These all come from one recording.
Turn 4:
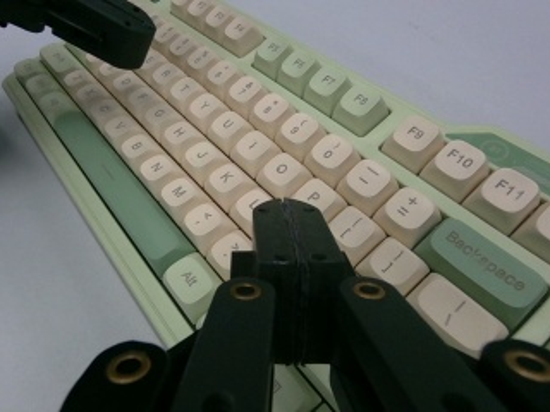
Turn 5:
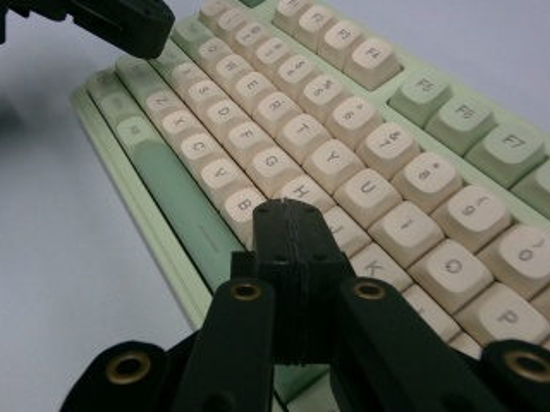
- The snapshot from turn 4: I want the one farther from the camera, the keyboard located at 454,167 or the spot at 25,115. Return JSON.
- {"result": "spot at 25,115"}
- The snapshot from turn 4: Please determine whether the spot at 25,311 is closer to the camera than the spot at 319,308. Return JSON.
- {"result": false}
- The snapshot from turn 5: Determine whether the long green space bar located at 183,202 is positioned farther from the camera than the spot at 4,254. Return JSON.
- {"result": false}
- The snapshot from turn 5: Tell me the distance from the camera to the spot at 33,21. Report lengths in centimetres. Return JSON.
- {"result_cm": 29}
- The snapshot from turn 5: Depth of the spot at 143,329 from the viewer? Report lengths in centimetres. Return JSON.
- {"result_cm": 15}
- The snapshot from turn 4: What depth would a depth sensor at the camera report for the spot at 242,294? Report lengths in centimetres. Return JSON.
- {"result_cm": 7}
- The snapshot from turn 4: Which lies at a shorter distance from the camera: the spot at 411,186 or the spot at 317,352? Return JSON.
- {"result": "spot at 317,352"}
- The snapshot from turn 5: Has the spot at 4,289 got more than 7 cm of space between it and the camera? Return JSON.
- {"result": true}
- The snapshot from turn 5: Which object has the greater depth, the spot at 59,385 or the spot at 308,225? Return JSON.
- {"result": "spot at 59,385"}
